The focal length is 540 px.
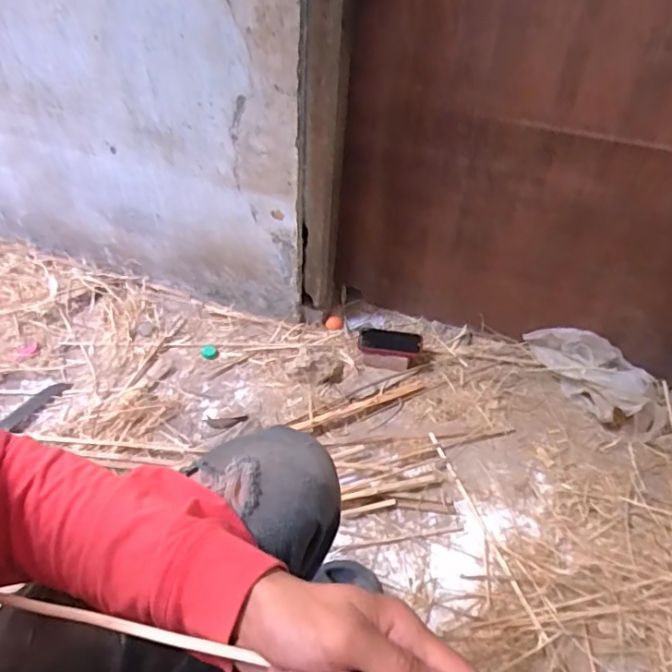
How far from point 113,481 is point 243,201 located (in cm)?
76.2

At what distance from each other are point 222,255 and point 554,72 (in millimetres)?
722

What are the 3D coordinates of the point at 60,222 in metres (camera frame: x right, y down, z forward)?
(-0.654, -0.269, 1.271)

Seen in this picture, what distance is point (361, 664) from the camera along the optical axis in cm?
28.5

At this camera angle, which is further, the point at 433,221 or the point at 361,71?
the point at 433,221

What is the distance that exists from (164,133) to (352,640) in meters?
0.963

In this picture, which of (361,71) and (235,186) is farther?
(235,186)

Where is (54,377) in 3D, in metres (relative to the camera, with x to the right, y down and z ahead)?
(-0.582, 0.084, 1.116)

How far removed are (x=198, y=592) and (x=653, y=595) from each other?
779 millimetres

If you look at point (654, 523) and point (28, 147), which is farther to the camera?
point (28, 147)

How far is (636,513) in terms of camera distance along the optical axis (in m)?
0.937

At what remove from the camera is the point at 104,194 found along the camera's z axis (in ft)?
3.882

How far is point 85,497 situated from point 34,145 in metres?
1.060

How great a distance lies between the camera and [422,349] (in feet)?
3.791

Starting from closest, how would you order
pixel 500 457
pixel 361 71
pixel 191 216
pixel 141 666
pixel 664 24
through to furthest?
pixel 141 666 < pixel 664 24 < pixel 361 71 < pixel 500 457 < pixel 191 216

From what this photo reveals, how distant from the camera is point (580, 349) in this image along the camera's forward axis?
44.55 inches

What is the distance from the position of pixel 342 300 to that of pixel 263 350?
0.829 feet

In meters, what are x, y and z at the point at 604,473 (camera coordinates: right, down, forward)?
(0.496, 0.253, 1.006)

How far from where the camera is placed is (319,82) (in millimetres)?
848

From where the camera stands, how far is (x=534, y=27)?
814 millimetres

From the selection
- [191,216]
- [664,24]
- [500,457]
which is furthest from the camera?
[191,216]

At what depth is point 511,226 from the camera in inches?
40.71

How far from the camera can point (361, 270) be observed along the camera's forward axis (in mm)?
1235
